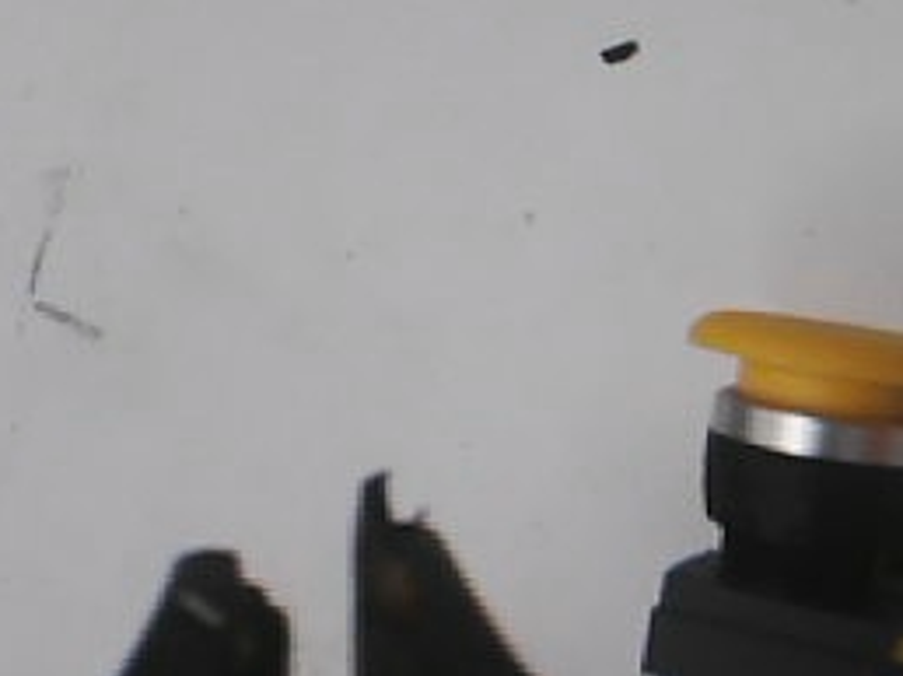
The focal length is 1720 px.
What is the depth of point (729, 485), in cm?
24.1
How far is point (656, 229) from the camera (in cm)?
27.8
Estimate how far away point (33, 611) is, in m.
0.325
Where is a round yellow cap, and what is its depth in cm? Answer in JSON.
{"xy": [817, 366], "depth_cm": 23.5}
